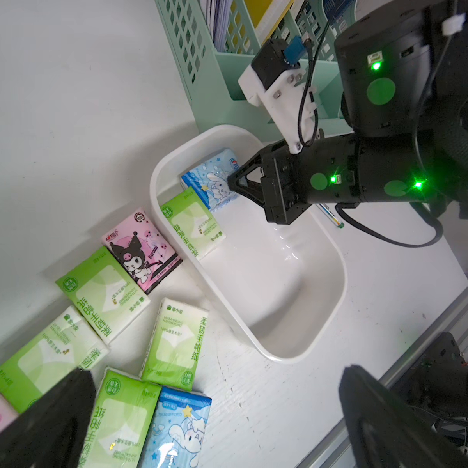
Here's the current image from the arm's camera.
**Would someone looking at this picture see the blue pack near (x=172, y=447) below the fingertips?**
Yes.

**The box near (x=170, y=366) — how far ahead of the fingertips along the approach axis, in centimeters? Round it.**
I'd say 11 centimeters.

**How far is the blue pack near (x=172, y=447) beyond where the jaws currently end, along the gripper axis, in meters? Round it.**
0.07 meters forward.

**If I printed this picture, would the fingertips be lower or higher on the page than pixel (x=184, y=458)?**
In the picture, the fingertips appear higher than pixel (x=184, y=458).

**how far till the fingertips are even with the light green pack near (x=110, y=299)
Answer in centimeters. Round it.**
Around 13 centimeters forward.

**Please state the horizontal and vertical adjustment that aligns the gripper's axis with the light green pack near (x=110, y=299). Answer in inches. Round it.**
You'd move 4 inches left and 3 inches down.

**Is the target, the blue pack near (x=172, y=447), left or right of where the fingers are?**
Left!

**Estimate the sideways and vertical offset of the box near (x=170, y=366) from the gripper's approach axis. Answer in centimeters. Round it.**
To line the gripper up with the box near (x=170, y=366) in its own frame, it should move 5 centimeters left and 14 centimeters down.

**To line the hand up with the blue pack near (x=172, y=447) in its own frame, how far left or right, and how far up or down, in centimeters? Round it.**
The gripper should go 4 centimeters left and 18 centimeters down.

